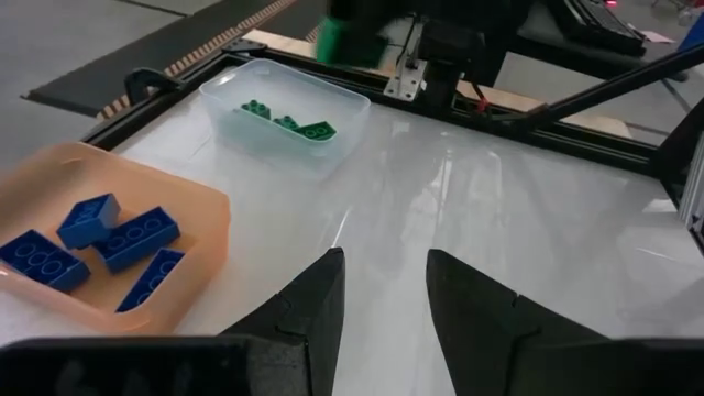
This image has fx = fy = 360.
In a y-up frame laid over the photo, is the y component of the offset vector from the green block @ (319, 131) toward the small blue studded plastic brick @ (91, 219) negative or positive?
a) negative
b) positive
a) negative
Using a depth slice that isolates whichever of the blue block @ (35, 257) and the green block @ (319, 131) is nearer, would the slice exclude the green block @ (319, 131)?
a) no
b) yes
b) yes
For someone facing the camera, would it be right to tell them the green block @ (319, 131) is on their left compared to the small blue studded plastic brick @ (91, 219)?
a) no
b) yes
b) yes
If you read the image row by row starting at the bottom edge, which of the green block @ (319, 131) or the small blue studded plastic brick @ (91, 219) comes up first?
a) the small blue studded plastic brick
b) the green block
a) the small blue studded plastic brick
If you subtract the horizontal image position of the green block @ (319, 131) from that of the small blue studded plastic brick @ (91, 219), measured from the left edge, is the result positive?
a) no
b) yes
a) no
